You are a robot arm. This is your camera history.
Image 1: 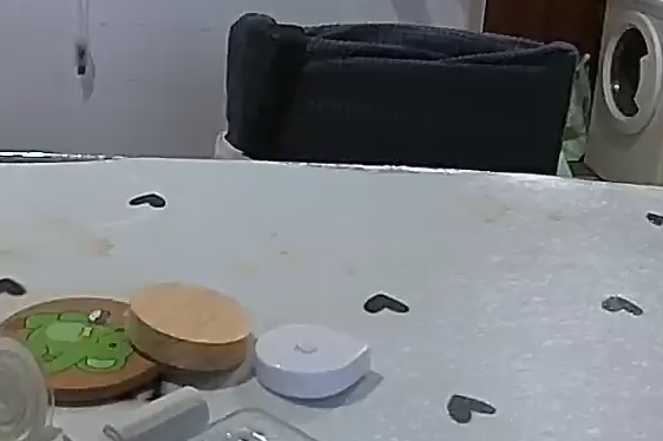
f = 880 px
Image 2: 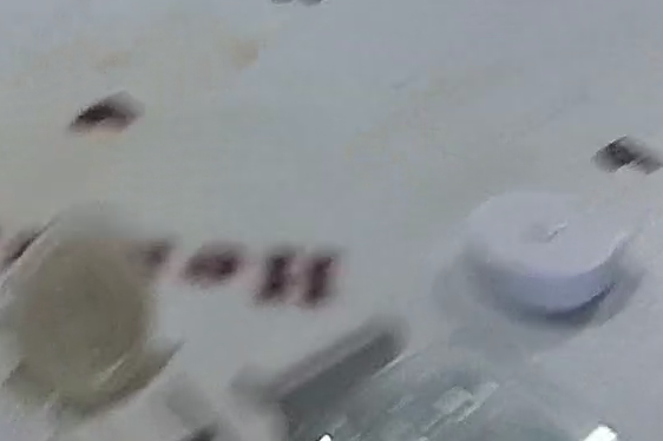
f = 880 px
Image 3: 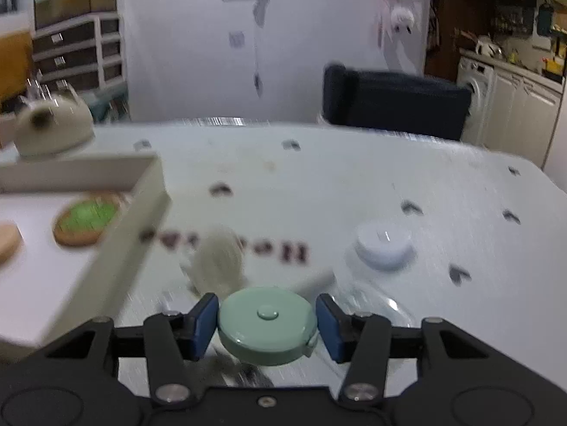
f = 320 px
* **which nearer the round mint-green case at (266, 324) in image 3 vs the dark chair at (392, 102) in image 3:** The round mint-green case.
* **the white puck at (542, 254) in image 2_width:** 58 mm.
